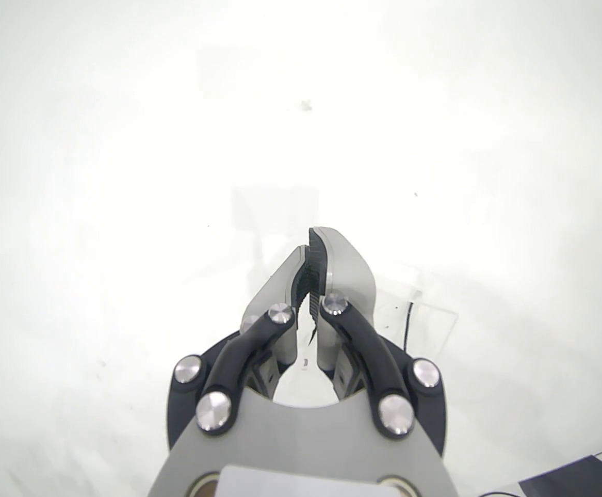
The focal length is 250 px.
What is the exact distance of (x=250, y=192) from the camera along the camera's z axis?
190mm

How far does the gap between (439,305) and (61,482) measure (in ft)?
1.489

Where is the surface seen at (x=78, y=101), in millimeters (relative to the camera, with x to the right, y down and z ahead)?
(-171, -113, 176)

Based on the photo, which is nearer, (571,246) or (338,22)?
(338,22)

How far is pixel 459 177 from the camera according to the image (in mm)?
186

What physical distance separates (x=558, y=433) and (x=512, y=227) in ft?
0.763

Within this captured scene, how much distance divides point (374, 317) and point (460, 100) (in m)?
0.178

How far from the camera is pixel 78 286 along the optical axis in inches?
8.08

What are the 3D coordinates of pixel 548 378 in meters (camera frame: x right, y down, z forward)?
(0.234, 0.123, 0.218)

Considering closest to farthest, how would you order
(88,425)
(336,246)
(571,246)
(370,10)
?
(336,246)
(370,10)
(571,246)
(88,425)

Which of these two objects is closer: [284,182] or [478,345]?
[284,182]

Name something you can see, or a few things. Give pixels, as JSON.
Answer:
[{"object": "faint clear rectangular sheet", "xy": [432, 314]}, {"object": "zip tie", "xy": [314, 336]}]

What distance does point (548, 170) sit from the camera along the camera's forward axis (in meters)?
0.184

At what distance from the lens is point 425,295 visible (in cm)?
20.4

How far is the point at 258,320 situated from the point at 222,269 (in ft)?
0.410

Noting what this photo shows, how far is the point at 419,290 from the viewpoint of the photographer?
20.3 centimetres

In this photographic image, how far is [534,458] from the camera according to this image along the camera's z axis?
0.237 metres

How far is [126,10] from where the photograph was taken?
0.164 m
